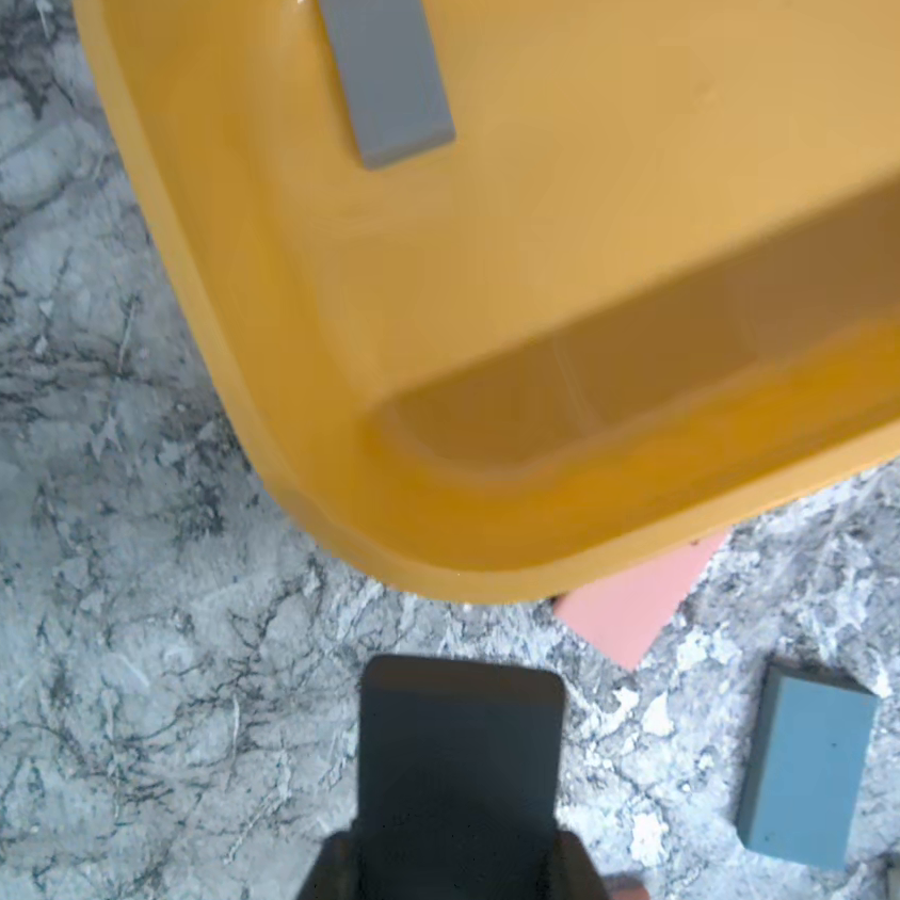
Check the length of the blue eraser at pixel (812, 737). I need it in m. Tell me briefly.
Probably 0.045 m.
